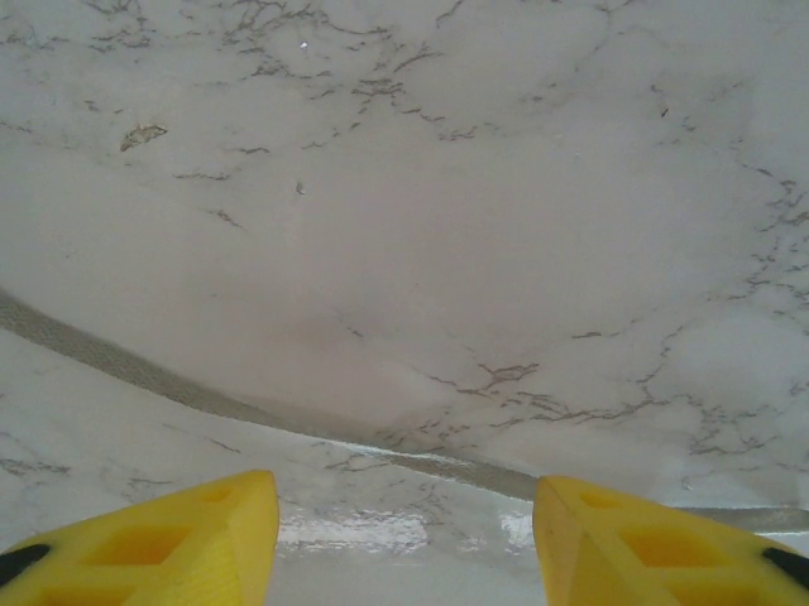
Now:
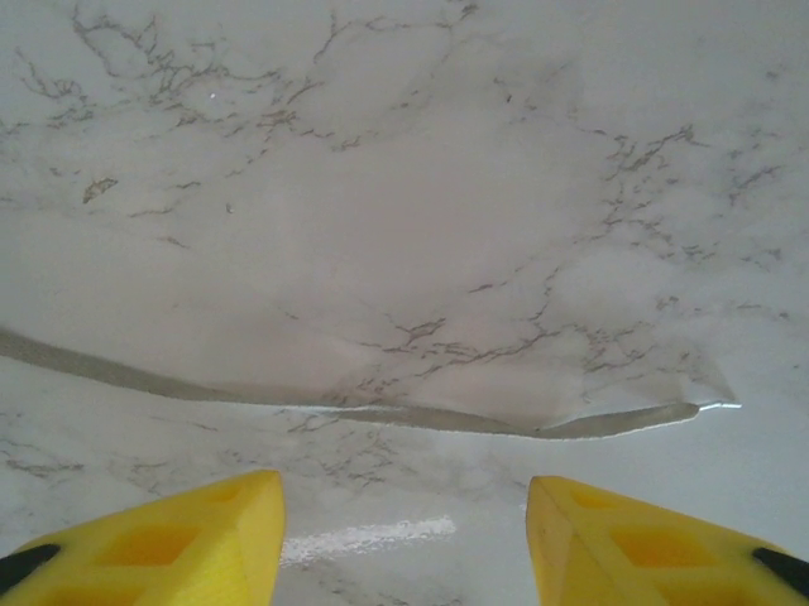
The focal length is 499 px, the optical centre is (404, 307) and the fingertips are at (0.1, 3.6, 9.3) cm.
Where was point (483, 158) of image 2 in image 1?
[619, 180]
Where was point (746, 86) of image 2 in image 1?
out of view
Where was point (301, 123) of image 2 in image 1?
[407, 98]
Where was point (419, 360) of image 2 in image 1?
[497, 408]
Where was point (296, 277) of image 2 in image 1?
[368, 285]
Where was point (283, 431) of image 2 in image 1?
[320, 466]
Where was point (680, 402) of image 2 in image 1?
[796, 508]
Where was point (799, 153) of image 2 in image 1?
out of view
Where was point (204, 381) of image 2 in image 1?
[234, 393]
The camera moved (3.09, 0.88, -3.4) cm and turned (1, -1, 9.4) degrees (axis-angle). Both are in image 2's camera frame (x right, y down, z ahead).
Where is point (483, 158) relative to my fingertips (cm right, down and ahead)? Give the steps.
Same point in image 1: (619, 180)
Lens distortion: small
Corrected for the turn = (619, 180) rotated by (-1, 1, -9.4) degrees = (605, 154)
Shift in x = 605 - 483 = 122 px
Pixels from centre = 605 - 404 = 201 px
Depth = (focal length · move right - pixels from centre · move ahead) / shift = (499 · 3.09 - 201 · (-3.4)) / 122 = (1541.91 - (-683.4)) / 122 = 2225.31 / 122 = 18.2 cm
Right of the camera = (x - centre x) · depth / focal length = (483 - 404) · 18.2 / 499 = 2.9 cm
Down from the camera = (y - centre y) · depth / focal length = (158 - 307) · 18.2 / 499 = -5.4 cm
Offset = (right, down, depth) - fingertips = (2.9, -5.4, 18.2) - (0.1, 3.6, 9.3) = (2.8, -9.0, 8.9) cm
Between the fingers? no
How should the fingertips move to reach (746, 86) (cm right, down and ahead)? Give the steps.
Same point in image 1: out of view, so can't triangulate
Estimated depth ≈ 17.8 cm
Right of the camera ≈ 12.4 cm
Down from the camera ≈ -8.0 cm
Offset = (right, down, depth) - fingertips = (12.4, -8.0, 17.8) - (0.1, 3.6, 9.3) = (12.3, -11.6, 8.5) cm
Between the fingers? no
